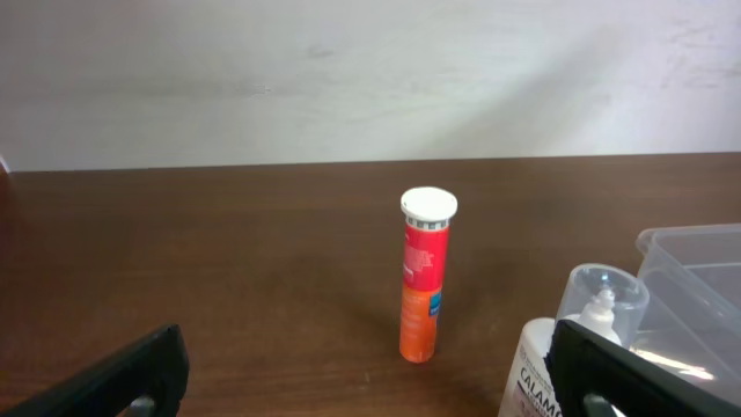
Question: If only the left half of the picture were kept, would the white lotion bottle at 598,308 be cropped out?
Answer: yes

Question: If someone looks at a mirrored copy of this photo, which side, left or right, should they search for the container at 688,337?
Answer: left

